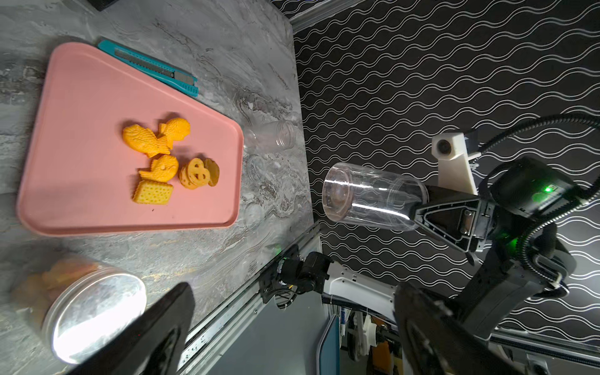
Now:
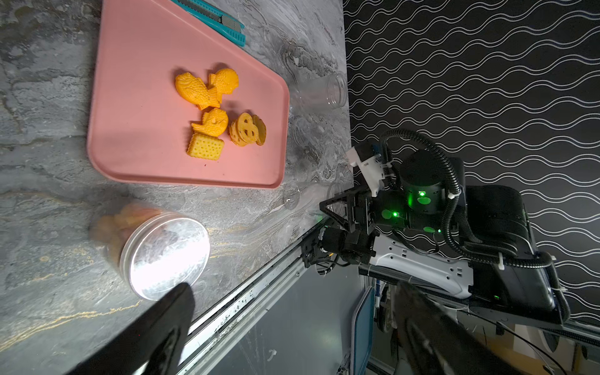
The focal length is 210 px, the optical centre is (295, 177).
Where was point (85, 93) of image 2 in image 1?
[20, 150]
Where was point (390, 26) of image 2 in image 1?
[336, 75]
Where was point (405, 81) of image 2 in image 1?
[351, 121]
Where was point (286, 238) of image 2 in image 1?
[242, 275]
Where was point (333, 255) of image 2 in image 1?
[293, 287]
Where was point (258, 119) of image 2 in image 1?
[211, 162]
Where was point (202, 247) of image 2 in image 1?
[138, 301]
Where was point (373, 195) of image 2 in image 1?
moved
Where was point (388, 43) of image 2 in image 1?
[335, 89]
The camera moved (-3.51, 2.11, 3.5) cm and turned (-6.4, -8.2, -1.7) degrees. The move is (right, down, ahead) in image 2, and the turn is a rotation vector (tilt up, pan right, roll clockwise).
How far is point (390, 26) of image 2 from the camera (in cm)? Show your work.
Same point in image 1: (336, 75)
Lens distortion: small, but non-square pixels can throw off triangulation
Estimated depth ≈ 66.0 cm
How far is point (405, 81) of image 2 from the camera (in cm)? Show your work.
Same point in image 1: (351, 121)
Lens distortion: small, but non-square pixels can throw off triangulation
Estimated depth ≈ 66.5 cm
